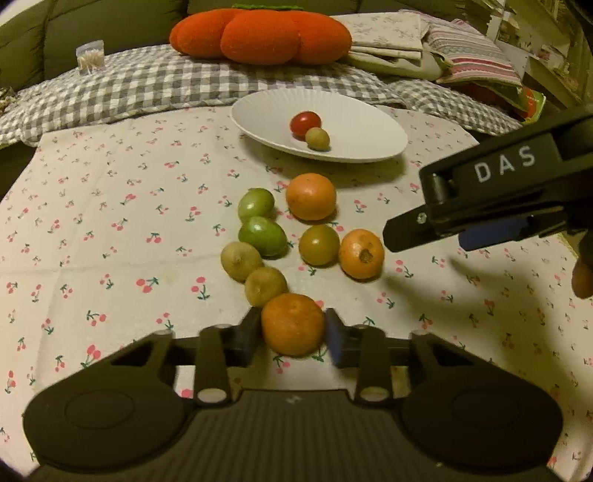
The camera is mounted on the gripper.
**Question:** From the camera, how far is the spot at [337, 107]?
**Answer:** 0.354 m from the camera.

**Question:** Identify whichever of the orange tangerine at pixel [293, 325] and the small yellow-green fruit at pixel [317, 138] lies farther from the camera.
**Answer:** That's the small yellow-green fruit.

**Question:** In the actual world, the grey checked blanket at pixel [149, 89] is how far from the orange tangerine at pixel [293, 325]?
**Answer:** Just about 0.421 m.

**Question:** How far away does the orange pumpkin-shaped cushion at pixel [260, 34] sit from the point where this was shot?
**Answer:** I'd say 0.327 m.

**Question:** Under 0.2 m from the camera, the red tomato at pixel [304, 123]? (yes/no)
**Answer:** No.

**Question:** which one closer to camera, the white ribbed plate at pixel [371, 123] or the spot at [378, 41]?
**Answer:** The closer one is the white ribbed plate at pixel [371, 123].

